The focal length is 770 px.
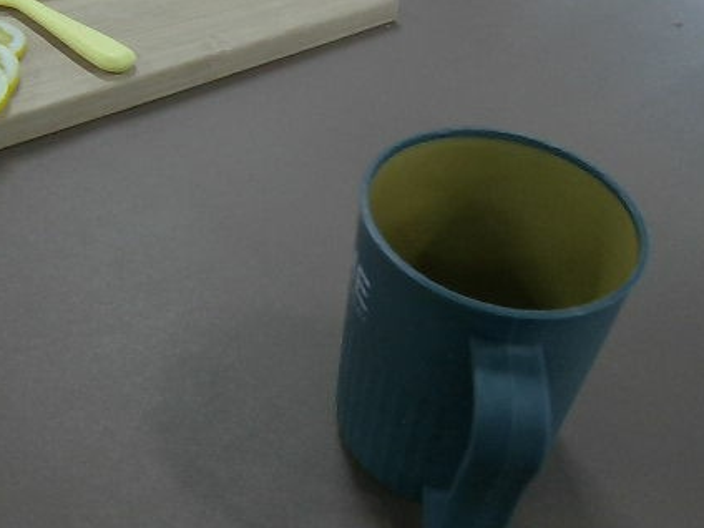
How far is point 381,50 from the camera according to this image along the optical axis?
483mm

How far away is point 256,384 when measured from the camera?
28.3 cm

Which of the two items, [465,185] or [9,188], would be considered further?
[9,188]

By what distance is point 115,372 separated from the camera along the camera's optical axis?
0.916ft

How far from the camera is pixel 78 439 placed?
0.847 ft

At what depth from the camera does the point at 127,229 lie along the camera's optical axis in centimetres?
33.5

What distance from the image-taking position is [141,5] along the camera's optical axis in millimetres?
456

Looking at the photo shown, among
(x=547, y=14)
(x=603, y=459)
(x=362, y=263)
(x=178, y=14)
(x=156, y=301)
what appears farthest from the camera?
(x=547, y=14)

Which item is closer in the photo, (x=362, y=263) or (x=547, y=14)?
(x=362, y=263)

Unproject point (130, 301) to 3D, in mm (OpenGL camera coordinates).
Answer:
(-87, -15, -305)

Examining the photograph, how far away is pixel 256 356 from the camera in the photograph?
11.51 inches

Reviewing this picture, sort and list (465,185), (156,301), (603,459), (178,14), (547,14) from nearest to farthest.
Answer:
1. (465,185)
2. (603,459)
3. (156,301)
4. (178,14)
5. (547,14)

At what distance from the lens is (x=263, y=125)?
16.00 inches

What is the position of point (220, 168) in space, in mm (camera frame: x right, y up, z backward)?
(-64, 47, -374)

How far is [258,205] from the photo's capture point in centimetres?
35.7

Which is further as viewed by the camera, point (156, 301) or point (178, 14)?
point (178, 14)

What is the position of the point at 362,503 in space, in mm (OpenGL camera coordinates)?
(3, -77, -253)

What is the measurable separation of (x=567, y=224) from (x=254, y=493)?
131 millimetres

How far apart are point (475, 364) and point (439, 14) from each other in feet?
1.315

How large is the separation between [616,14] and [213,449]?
1.525 feet

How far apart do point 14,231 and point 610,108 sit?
338 millimetres

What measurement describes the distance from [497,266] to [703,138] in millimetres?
245

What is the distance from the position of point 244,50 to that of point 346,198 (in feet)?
0.415
